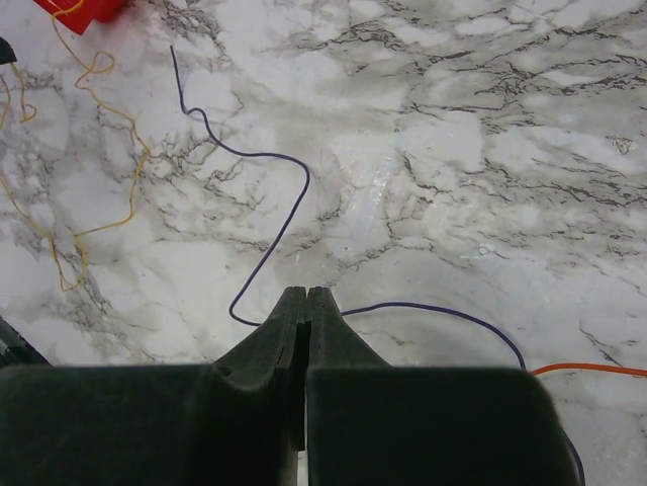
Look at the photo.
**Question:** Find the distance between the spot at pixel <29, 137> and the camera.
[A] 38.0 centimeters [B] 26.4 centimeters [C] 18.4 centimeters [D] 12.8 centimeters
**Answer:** [A]

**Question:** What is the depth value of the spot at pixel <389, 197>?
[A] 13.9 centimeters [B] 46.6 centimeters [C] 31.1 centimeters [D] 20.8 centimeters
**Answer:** [D]

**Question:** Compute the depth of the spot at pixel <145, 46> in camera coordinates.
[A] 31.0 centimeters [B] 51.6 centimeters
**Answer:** [A]

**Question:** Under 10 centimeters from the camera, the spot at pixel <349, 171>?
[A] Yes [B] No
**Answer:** [B]

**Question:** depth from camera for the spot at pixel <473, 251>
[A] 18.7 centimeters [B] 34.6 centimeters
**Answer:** [A]

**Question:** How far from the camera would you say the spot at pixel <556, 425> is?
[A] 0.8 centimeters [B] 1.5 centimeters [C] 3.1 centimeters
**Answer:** [C]

